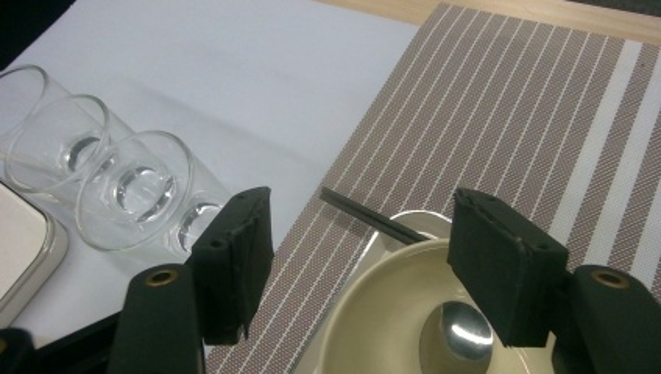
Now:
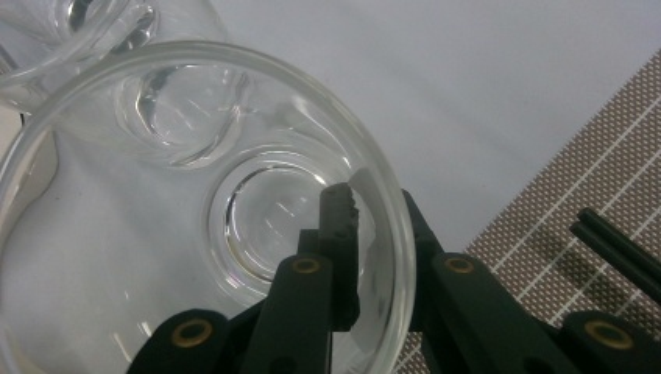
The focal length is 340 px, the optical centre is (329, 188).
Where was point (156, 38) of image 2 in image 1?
[117, 162]
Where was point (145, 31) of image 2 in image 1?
[111, 160]
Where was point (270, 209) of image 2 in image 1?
[192, 235]
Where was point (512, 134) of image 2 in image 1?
[307, 166]
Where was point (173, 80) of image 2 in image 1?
[131, 182]
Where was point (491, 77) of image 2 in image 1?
[294, 141]
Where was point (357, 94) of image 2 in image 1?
[231, 166]
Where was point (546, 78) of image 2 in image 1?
[320, 136]
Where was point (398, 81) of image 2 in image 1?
[250, 155]
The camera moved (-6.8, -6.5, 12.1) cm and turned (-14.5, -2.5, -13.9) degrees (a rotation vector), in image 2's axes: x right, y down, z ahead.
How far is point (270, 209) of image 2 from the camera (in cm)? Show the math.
In image 1: (192, 235)
Lens distortion: small
Corrected for the turn = (192, 235) rotated by (14.5, 2.5, 13.9) degrees = (211, 117)
Shift in y = 117 - 209 = -92 px
Pixels from centre = 117 - 188 = -71 px
Depth = (focal length · move down - pixels from centre · move ahead) / shift = (340 · (-6.5) - (-71) · 12.1) / (-92) = (-2210 - (-859.1)) / (-92) = -1350.9 / (-92) = 14.7 cm
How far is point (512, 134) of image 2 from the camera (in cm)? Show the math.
In image 1: (307, 166)
Lens distortion: small
Corrected for the turn = (307, 166) rotated by (14.5, 2.5, 13.9) degrees = (338, 74)
Shift in x = 338 - 512 = -174 px
Pixels from centre = 338 - 329 = 9 px
Depth = (focal length · move right - pixels from centre · move ahead) / shift = (340 · (-6.8) - 9 · 12.1) / (-174) = (-2312 - 108.9) / (-174) = -2420.9 / (-174) = 13.9 cm
